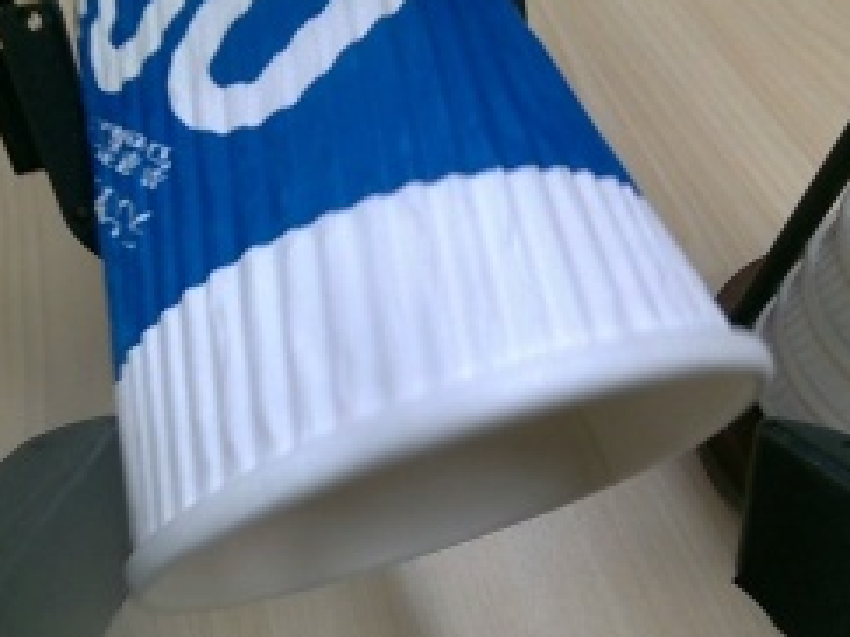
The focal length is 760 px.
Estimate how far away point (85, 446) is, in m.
0.079
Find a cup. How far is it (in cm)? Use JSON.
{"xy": [362, 288], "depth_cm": 6.5}
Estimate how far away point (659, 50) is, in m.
0.292
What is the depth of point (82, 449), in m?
0.079
